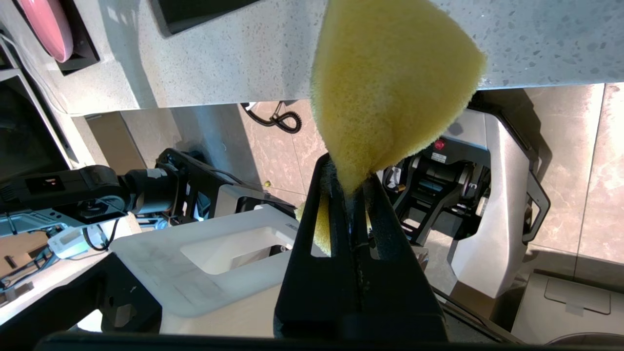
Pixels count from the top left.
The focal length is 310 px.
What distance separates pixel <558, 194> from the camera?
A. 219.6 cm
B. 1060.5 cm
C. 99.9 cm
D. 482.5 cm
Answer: C
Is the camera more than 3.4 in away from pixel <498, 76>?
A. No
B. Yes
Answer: B
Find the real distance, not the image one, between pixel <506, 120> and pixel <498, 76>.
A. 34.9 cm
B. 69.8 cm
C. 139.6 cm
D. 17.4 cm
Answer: B
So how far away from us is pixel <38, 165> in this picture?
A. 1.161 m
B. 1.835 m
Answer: A
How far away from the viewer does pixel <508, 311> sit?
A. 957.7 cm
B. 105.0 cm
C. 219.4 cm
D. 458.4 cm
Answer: B
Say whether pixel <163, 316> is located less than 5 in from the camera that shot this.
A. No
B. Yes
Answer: A
